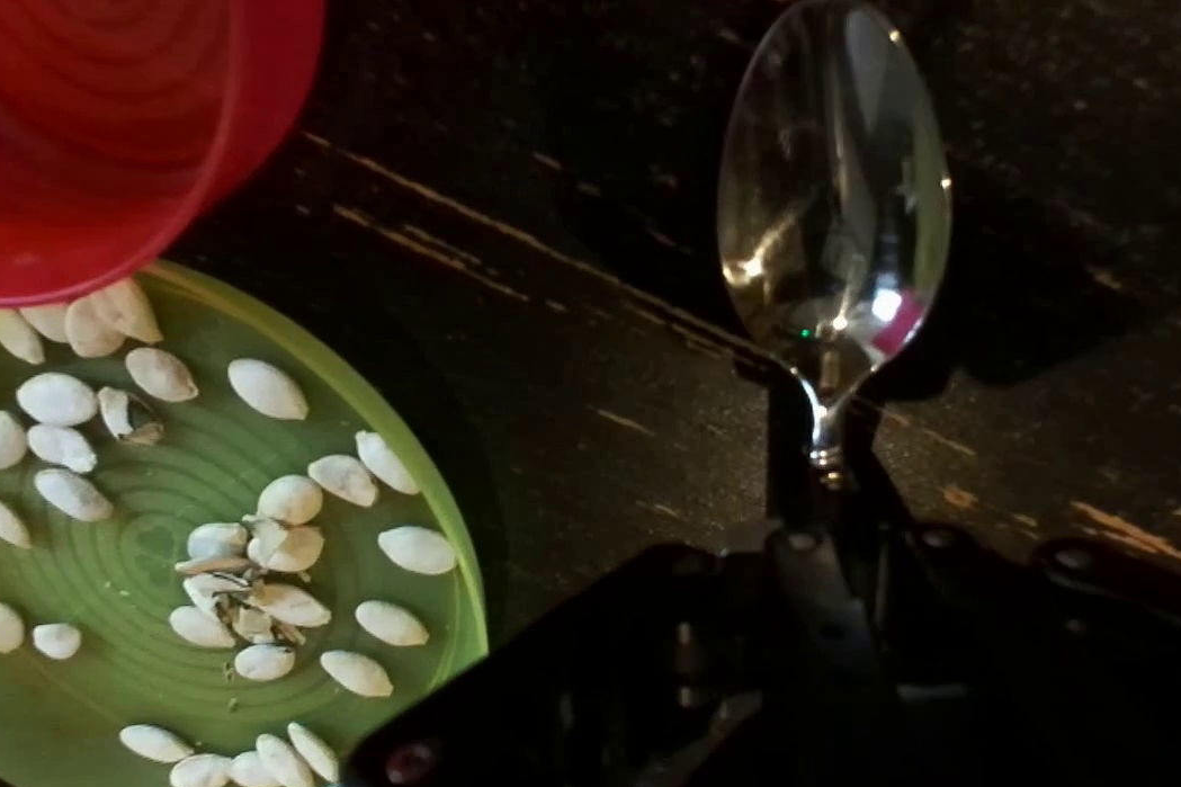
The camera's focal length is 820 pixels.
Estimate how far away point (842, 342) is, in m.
0.156
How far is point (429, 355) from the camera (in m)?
0.191
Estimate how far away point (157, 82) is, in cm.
16.9
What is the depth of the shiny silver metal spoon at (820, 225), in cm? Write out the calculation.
Real span ≈ 4.3 cm
Endpoints: (716, 225), (951, 225)
Apparent span = 951 - 716 = 235 px
Depth = focal length × real span / apparent span = 820 × 4.3 / 235 = 15.0 cm
